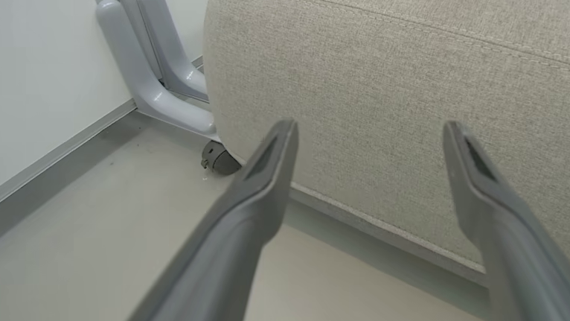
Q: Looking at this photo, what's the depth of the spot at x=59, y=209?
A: Its depth is about 0.572 m.
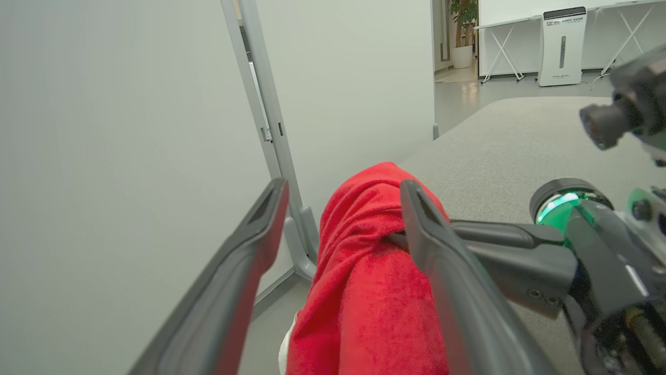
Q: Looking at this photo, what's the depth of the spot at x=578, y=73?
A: Its depth is about 2.391 m.
